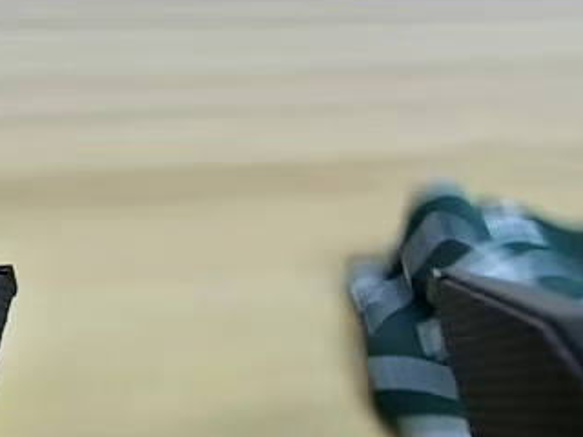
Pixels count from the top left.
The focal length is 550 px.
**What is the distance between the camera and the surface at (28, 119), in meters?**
About 0.269 m.

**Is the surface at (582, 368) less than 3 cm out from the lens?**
No.

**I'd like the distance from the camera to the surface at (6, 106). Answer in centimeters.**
About 27.6 cm.

